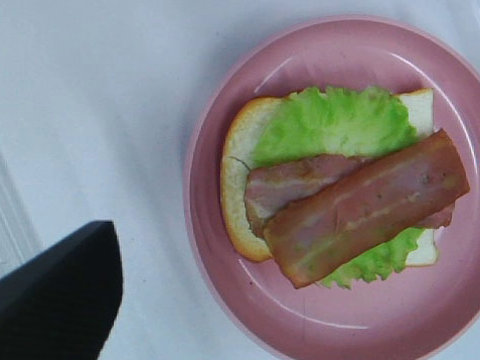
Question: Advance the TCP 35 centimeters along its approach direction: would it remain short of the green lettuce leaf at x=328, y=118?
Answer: No

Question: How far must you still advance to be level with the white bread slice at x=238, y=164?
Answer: Around 15.2 centimeters to go.

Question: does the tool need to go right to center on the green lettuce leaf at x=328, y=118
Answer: Yes

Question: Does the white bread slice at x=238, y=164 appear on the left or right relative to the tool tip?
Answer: The answer is left.

